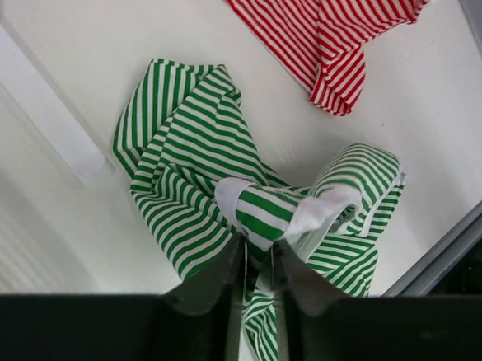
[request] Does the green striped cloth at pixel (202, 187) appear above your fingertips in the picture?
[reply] Yes
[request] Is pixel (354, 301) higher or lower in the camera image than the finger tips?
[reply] Lower
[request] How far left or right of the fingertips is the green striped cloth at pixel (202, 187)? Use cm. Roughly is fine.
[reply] 6 to the left
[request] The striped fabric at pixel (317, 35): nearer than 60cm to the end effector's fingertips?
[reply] Yes
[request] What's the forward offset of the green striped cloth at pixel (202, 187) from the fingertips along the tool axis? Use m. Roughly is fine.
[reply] 0.12
